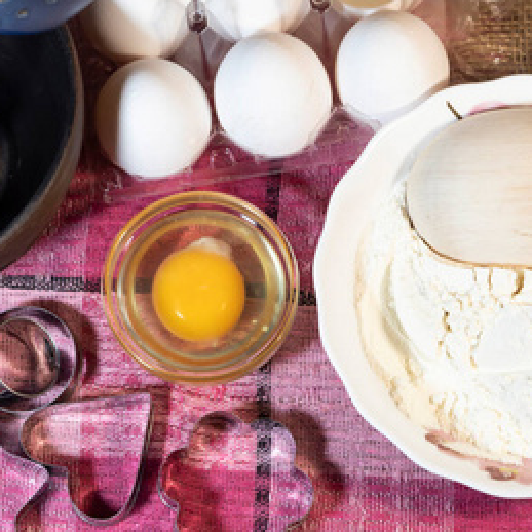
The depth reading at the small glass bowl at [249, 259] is 62.0 centimetres.
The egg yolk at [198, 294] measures 3.6 centimetres across.
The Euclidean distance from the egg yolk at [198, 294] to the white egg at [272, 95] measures 8.1 centimetres.
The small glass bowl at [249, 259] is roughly 7.6 centimetres across.
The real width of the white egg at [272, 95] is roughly 4.3 centimetres.
